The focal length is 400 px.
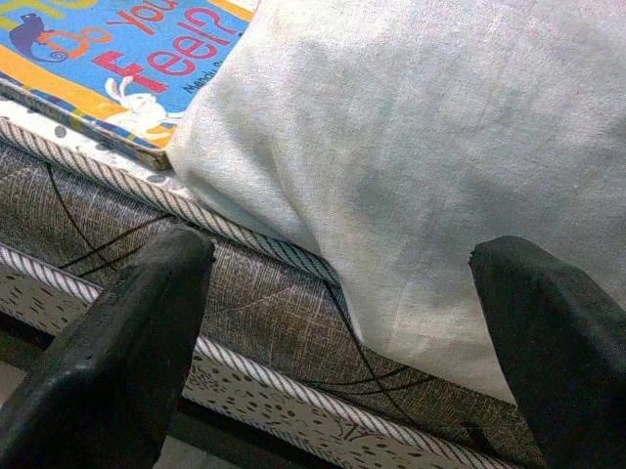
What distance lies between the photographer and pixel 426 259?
0.431 ft

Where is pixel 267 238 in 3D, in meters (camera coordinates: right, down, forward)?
(-0.020, 0.003, 0.172)

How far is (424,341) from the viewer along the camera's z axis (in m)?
0.146

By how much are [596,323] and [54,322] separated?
0.318m

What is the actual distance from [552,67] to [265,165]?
9.2 cm

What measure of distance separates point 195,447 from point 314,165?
0.453 m

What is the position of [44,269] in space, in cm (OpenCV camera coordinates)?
(-14.2, 1.9, 21.1)

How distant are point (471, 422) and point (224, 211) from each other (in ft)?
0.492

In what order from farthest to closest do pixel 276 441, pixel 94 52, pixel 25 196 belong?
pixel 276 441
pixel 94 52
pixel 25 196

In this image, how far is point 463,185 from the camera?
0.383ft

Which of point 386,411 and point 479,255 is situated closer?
point 479,255

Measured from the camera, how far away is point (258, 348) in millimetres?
201

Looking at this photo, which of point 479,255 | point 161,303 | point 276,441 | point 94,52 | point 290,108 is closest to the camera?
point 161,303

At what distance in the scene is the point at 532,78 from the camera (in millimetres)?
104

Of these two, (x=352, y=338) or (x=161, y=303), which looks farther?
(x=352, y=338)

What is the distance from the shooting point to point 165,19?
10.60 inches

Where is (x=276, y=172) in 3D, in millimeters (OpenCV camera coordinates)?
(-14, -22, 144)

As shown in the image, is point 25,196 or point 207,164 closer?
point 207,164

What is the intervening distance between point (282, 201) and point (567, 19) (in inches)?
3.89

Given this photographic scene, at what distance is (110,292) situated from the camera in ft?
0.220

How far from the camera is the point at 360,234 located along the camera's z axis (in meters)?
0.134

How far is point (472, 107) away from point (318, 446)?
0.261 m

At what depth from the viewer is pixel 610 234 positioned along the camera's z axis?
0.108 meters
